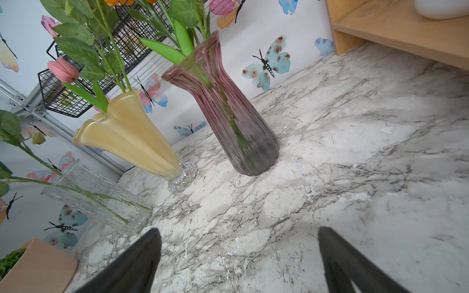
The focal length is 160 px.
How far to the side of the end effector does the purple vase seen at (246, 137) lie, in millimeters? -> right: 16 mm
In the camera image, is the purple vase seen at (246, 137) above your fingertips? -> yes
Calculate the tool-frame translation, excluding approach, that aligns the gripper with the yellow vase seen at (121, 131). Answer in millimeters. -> left: 211 mm, down: 24 mm
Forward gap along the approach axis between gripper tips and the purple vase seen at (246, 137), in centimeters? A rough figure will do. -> approximately 18 cm
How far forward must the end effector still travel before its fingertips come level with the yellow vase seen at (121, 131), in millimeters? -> approximately 212 mm
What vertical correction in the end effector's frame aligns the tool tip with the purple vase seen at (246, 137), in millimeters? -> down: 20 mm
